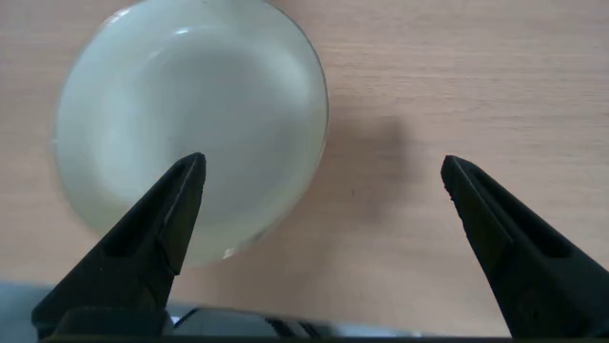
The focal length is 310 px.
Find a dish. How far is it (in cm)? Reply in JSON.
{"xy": [190, 124], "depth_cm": 19.1}
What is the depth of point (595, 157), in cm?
16.2
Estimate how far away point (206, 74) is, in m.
0.193
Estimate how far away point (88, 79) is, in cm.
18.3
